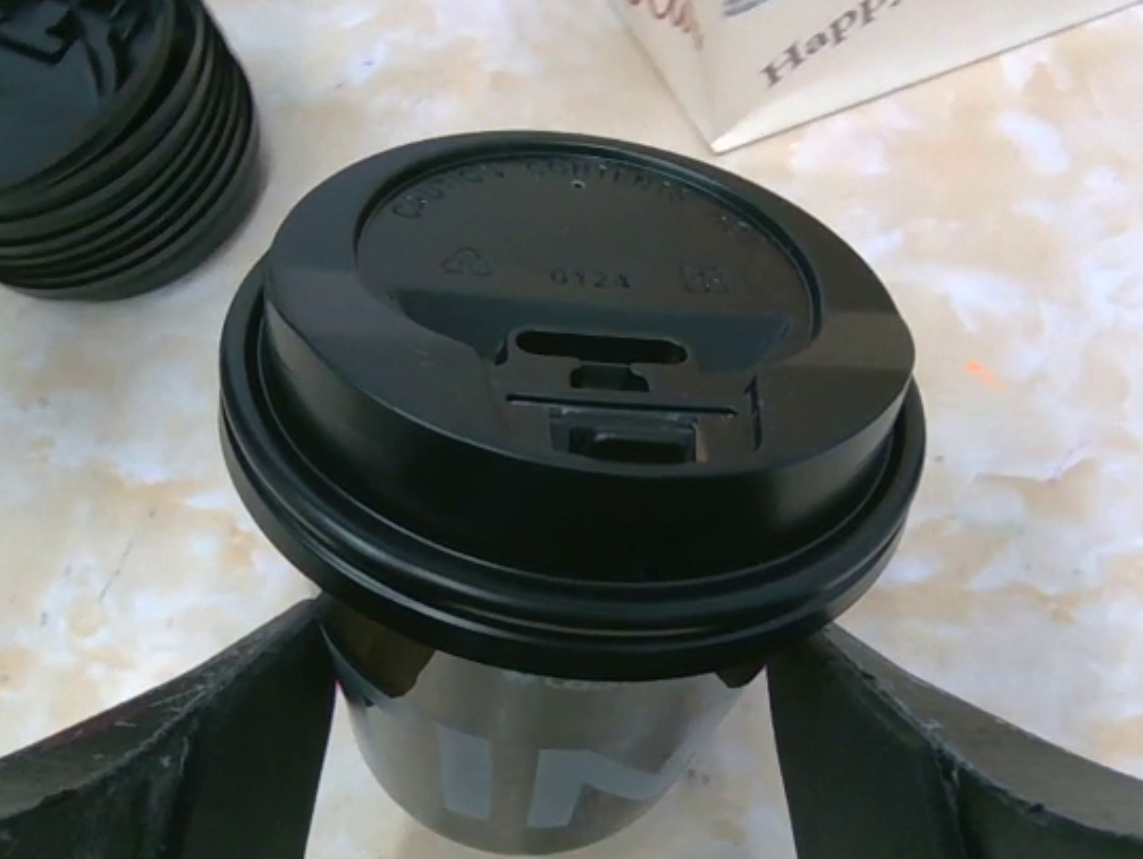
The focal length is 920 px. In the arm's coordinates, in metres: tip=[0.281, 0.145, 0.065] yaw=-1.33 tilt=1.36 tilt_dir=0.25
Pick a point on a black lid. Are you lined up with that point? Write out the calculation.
Black lid: at (568, 353)
Where the gripper would land if lowered straight down: (554, 621)
Offset right in the image: about 0.006 m
Offset up in the image: about 0.013 m
Image right, in the arm's axes = (cos(yaw), sin(yaw)) = (cos(-1.33), sin(-1.33)) = (0.238, -0.971)
Image up, in the arm's axes = (-sin(yaw), cos(yaw)) = (0.971, 0.238)
Move = offset right * image right + offset up * image up = 0.006 * (0.238, -0.971) + 0.013 * (0.971, 0.238) = (0.014, -0.003) m
New position = tip + move = (0.281, 0.145) + (0.014, -0.003) = (0.295, 0.142) m
Distance to move = sqrt(0.014^2 + (-0.003)^2) = 0.014 m
Lined up (within 0.02 m)? 0.014 < 0.02, so yes
